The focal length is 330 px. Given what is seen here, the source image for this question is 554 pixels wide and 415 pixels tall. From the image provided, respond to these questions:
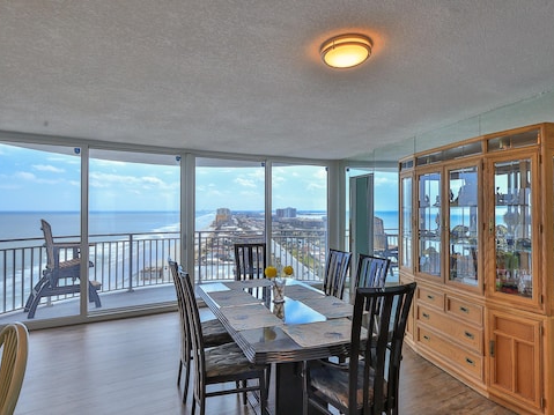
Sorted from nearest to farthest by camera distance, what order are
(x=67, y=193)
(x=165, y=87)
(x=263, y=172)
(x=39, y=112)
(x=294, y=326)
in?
1. (x=294, y=326)
2. (x=165, y=87)
3. (x=39, y=112)
4. (x=67, y=193)
5. (x=263, y=172)

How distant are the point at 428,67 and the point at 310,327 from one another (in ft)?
6.16

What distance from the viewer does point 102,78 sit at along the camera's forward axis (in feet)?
7.95

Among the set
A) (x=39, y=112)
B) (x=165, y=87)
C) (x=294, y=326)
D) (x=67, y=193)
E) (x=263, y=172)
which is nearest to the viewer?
(x=294, y=326)

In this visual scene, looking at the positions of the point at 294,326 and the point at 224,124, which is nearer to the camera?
the point at 294,326

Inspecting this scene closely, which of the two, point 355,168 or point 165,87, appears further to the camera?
point 355,168

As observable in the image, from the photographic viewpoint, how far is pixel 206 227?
5.63 meters

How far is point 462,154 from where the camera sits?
309cm

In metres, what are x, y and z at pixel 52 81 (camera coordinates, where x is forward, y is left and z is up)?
(2.48, 1.68, 0.94)

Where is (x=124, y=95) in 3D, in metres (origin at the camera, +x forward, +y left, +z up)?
(2.78, 1.28, 0.94)

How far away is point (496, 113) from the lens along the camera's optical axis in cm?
310

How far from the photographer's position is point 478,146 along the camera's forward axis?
9.55 ft

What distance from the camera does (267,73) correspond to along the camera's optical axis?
235 cm

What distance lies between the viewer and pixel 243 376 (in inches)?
87.8

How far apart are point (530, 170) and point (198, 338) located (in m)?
2.69

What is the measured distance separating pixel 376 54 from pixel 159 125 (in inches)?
101

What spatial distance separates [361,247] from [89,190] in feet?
14.5

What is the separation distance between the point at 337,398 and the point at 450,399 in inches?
54.9

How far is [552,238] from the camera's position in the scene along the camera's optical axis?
7.96ft

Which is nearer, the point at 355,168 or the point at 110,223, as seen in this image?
the point at 110,223

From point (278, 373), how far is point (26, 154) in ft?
14.0

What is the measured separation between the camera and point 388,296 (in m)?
1.80

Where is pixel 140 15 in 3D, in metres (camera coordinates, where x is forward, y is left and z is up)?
(1.64, 0.67, 0.94)
